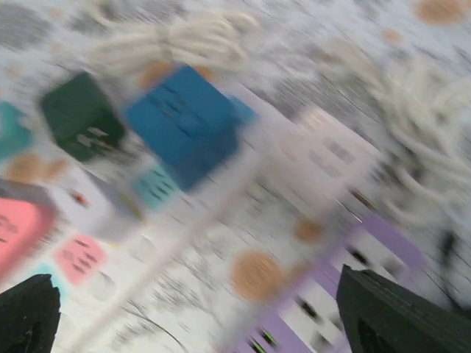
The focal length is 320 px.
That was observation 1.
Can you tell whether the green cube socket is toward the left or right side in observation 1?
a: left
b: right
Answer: a
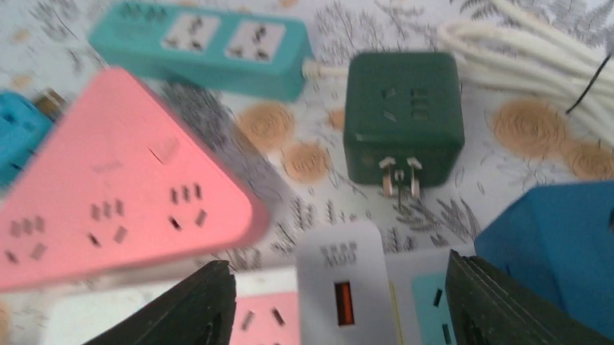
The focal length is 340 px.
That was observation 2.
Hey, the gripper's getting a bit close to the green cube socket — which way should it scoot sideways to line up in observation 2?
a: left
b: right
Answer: b
